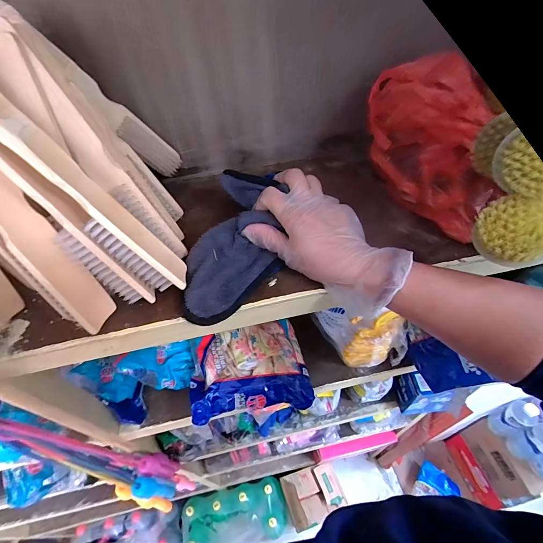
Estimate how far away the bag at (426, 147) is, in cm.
34.5
